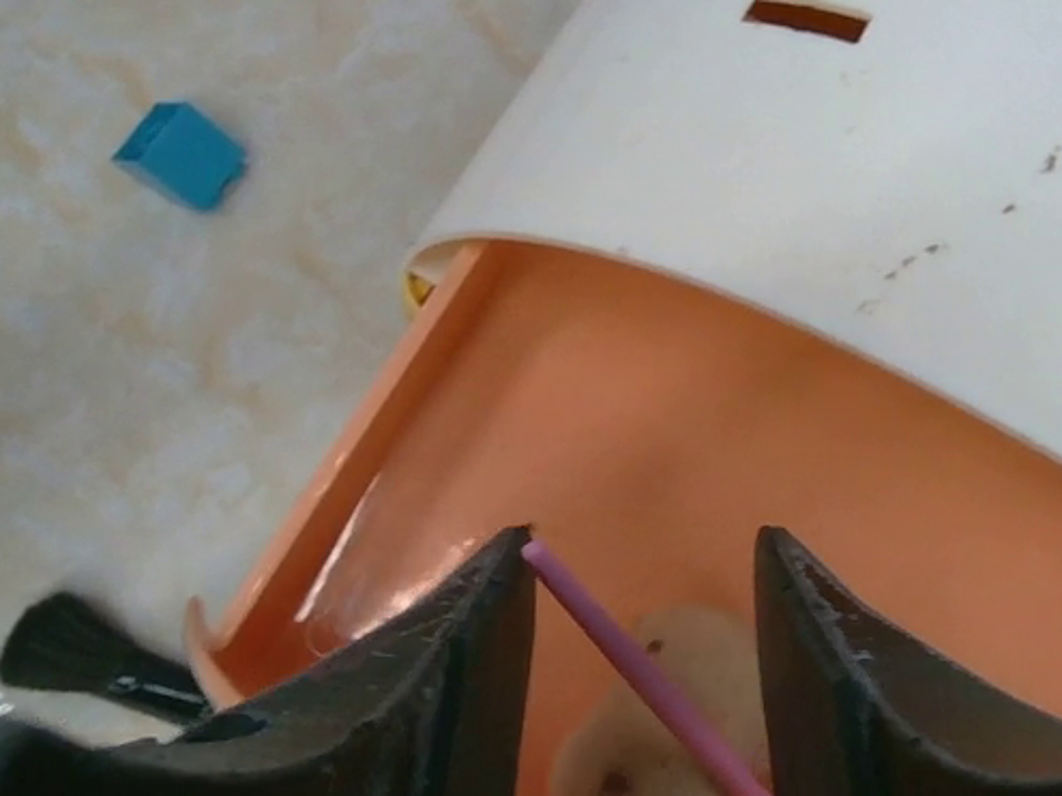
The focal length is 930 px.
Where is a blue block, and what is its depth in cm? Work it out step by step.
Location: (179, 155)
Endpoints: (140, 124), (225, 188)
Size in the image = √((225 − 140)² + (188 − 124)²) = 106 px
True size ≈ 4.2 cm
Distance from the camera = focal length × true size ÷ size in the image = 930 × 4.2 ÷ 106 = 36.8 cm
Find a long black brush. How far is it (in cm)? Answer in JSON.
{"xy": [71, 653], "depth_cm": 32.6}
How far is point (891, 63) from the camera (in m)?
0.157
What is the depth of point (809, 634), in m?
0.098
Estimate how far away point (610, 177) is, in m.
0.161
